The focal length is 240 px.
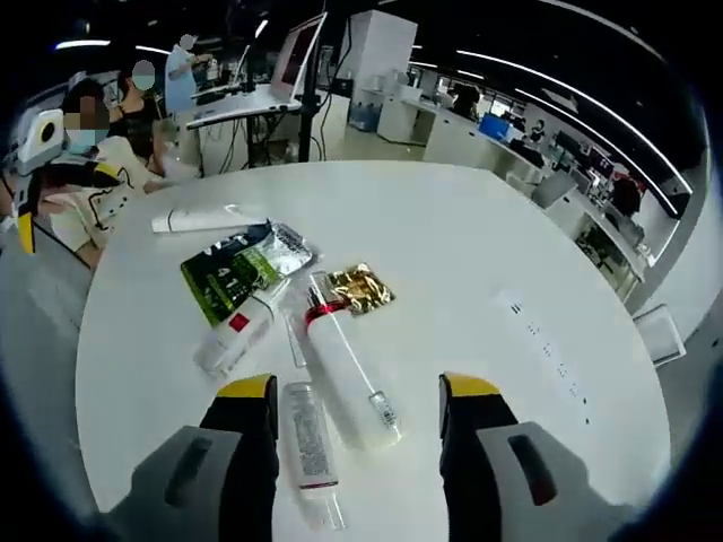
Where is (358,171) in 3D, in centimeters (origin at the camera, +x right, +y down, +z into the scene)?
(0.1, -23.1, 51.5)

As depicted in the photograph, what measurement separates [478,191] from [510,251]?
10.57 inches

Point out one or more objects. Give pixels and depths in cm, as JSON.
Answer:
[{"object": "tubes", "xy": [339, 373], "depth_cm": 17.6}]

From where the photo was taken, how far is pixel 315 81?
52.4cm

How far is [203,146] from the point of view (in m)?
1.304

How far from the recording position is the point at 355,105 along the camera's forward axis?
127.88 inches

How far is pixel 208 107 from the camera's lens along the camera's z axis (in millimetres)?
429

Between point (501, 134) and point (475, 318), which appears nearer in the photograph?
point (475, 318)

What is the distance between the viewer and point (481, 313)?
280 mm

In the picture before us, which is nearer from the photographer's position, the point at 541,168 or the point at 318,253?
the point at 318,253

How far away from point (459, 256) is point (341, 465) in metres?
0.326

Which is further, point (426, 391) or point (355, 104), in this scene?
point (355, 104)

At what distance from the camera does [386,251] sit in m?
0.332

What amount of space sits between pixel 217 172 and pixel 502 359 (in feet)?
6.504

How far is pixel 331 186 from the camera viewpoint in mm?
438

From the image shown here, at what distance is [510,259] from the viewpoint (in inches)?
15.10

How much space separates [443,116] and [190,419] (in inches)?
120.37

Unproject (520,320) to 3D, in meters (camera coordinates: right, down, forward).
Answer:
(0.234, 0.070, 0.282)
